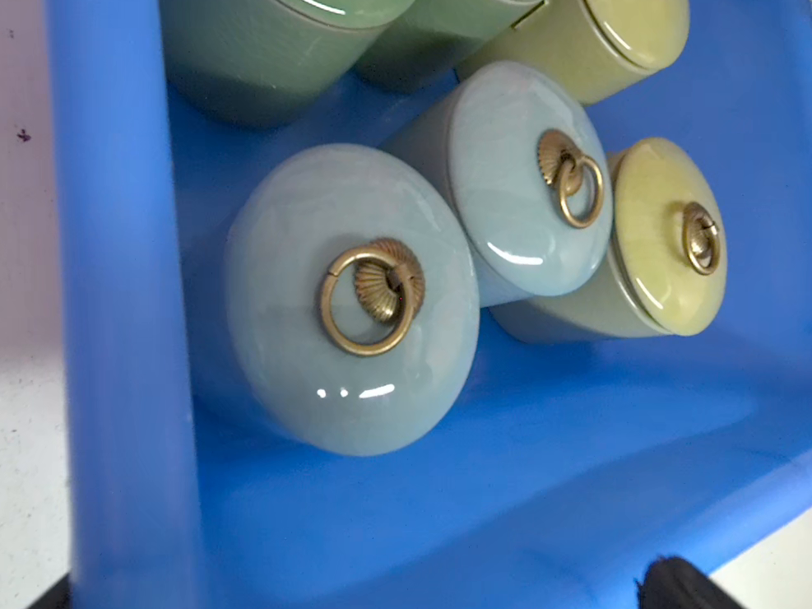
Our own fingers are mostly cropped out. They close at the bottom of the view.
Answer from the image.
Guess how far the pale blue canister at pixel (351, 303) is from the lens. 137 millimeters
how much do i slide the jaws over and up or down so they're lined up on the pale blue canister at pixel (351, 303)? left: 7 millimeters, up: 21 millimeters
